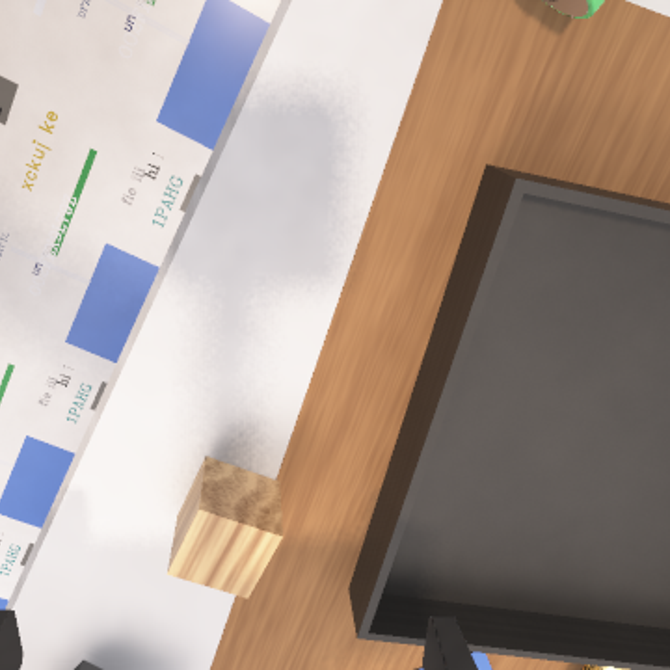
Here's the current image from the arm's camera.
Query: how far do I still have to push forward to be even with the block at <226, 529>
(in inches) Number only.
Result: 1.4
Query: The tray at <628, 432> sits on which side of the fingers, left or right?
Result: right
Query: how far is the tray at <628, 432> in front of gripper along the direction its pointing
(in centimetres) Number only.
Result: 5.8
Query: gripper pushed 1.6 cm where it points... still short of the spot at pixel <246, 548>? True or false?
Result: True.
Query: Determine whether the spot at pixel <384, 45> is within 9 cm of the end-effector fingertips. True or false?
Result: False.
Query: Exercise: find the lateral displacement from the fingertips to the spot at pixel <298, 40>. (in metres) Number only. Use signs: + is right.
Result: 0.015
